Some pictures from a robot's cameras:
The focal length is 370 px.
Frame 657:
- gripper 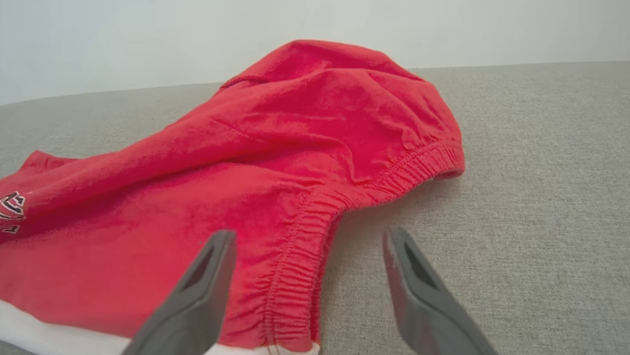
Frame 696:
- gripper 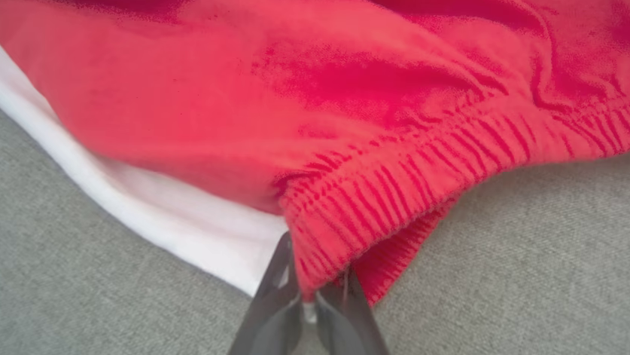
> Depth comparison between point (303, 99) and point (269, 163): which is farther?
point (303, 99)
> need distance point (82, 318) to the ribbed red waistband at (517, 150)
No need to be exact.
137 mm
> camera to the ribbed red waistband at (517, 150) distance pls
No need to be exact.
107 mm
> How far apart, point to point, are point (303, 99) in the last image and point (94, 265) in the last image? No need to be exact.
87 mm
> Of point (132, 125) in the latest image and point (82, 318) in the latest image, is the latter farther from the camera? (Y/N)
N
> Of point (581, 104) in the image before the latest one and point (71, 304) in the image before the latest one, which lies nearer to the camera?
point (71, 304) in the image before the latest one
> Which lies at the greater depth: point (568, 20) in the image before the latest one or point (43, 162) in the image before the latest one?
point (568, 20) in the image before the latest one
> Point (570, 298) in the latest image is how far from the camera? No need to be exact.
103 mm
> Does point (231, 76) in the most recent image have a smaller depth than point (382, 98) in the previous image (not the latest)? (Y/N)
Y
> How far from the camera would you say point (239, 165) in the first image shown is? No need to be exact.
217 mm
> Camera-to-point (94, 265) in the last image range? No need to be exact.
115 mm
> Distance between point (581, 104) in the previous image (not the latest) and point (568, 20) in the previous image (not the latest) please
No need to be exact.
332 mm
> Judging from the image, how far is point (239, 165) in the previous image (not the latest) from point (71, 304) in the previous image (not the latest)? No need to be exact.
115 mm
